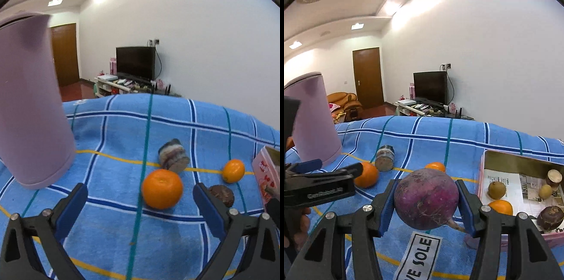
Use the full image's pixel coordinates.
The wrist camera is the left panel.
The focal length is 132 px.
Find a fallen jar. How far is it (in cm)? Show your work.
Location: (174, 156)
Edge pixels: (160, 166), (185, 150)
Apparent size = √((185 - 160)² + (166 - 150)²) = 30 px
Real size ≈ 4.1 cm
Distance = focal length × real size / apparent size = 132 × 4.1 / 30 = 18.0 cm
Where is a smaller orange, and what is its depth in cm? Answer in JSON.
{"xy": [233, 170], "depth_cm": 15.8}
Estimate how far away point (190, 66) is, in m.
1.14
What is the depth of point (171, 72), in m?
1.36
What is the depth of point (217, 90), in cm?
106.3
